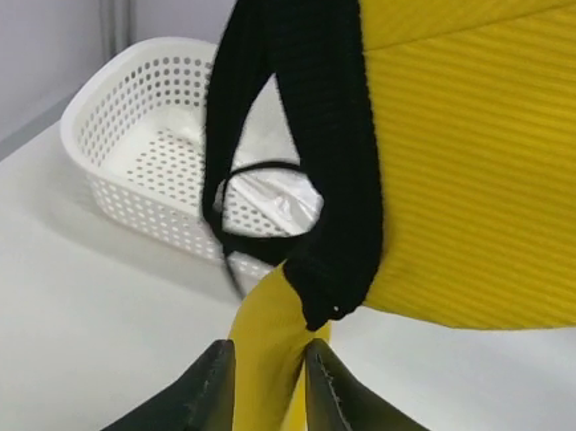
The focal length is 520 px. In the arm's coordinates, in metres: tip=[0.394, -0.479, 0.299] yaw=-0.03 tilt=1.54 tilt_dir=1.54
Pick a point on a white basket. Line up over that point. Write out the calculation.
White basket: pixel (144, 171)
Where the gripper would land: (267, 352)
Error right in the image ≈ -0.094 m
Error up in the image ≈ 0.357 m
Image right, in the arm's axes = (cos(yaw), sin(yaw)) = (cos(-0.03), sin(-0.03)) = (1.000, -0.030)
Image up, in the arm's axes = (-sin(yaw), cos(yaw)) = (0.030, 1.000)
Move = error right * image right + error up * image up = -0.094 * (1.000, -0.030) + 0.357 * (0.030, 1.000) = (-0.083, 0.360) m
Target = tip + move = (0.394, -0.479) + (-0.083, 0.360) = (0.311, -0.119) m
Length of the move = sqrt((-0.083)^2 + 0.360^2) = 0.369 m
Lined up to begin with (within 0.02 m)? 0.369 >= 0.02, so no
